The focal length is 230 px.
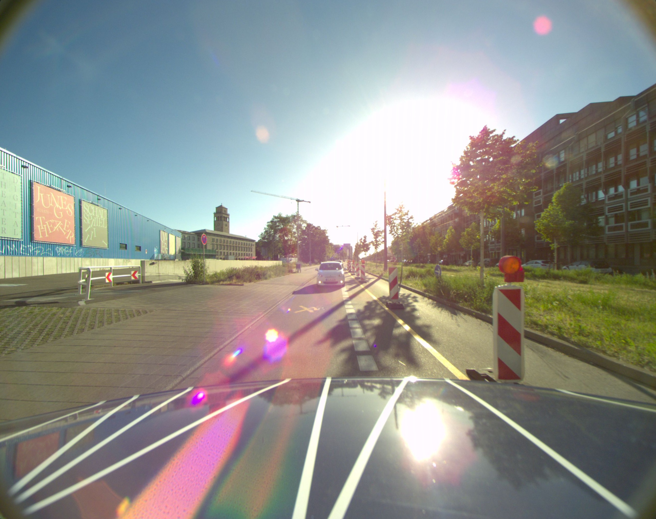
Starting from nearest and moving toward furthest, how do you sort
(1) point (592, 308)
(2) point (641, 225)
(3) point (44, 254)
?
1. (1) point (592, 308)
2. (3) point (44, 254)
3. (2) point (641, 225)

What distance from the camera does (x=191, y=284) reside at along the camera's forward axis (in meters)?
13.5

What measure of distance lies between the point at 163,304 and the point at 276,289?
550 centimetres

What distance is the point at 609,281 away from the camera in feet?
41.2

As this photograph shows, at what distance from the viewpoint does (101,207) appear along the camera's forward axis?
80.3ft

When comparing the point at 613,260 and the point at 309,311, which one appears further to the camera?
the point at 613,260

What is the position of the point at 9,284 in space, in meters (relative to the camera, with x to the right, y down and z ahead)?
(-17.98, 1.25, 12.95)

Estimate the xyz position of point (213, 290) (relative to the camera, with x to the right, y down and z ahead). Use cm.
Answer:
(-576, 140, 1142)

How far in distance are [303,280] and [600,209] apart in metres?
41.8

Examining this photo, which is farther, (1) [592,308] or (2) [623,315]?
(1) [592,308]

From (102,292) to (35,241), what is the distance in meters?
12.1

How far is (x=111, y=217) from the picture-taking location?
86.2 ft

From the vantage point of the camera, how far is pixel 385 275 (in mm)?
19230

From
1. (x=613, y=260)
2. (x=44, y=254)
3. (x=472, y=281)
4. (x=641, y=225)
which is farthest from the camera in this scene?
(x=613, y=260)

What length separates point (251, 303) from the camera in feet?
28.2

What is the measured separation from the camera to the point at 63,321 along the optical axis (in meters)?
5.71

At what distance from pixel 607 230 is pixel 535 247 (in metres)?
12.6

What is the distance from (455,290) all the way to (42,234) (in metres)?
27.4

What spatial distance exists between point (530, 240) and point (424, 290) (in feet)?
154

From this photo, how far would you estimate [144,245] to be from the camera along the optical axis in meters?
34.8

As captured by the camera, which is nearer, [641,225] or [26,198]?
[26,198]

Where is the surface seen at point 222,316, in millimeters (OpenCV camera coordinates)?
(-3104, 1588, 6717)

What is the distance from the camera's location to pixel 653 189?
85.8 feet
